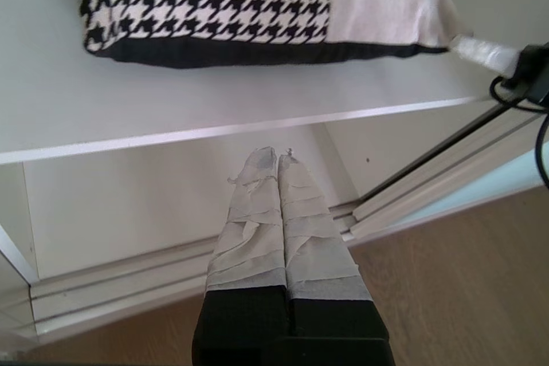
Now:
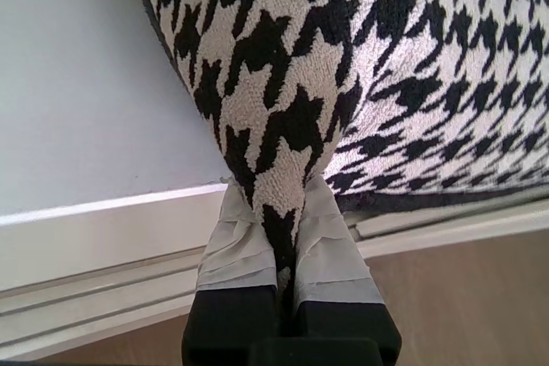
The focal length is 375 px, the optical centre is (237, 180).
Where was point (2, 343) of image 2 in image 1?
[74, 310]
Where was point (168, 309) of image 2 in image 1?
[199, 284]
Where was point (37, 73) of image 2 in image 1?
[112, 82]
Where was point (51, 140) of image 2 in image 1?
[122, 113]
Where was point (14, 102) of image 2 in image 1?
[103, 96]
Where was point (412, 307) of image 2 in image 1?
[417, 283]
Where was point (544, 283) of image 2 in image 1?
out of view
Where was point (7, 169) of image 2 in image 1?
[103, 127]
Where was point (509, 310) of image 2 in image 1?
[515, 284]
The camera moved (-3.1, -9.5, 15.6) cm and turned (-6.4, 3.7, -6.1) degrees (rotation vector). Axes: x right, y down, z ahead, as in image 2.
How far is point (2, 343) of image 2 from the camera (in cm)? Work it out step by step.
In image 1: (74, 310)
Lens distortion: small
Corrected for the turn = (74, 310) rotated by (6.4, -3.7, 6.1) degrees = (39, 249)
Disparity in y = 249 - 343 = -94 px
Pixels from centre = 249 - 180 = 69 px
Depth = (focal length · move down - pixels from centre · move ahead) / disparity = (375 · (-9.5) - 69 · 15.6) / (-94) = (-3562.5 - 1076.4) / (-94) = -4638.9 / (-94) = 49.3 cm
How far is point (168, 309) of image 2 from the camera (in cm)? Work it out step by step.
In image 1: (199, 284)
Lens distortion: small
Corrected for the turn = (199, 284) rotated by (6.4, -3.7, 6.1) degrees = (167, 235)
Disparity in y = 235 - 309 = -74 px
Pixels from centre = 235 - 180 = 55 px
Depth = (focal length · move down - pixels from centre · move ahead) / disparity = (375 · (-9.5) - 55 · 15.6) / (-74) = (-3562.5 - 858) / (-74) = -4420.5 / (-74) = 59.7 cm
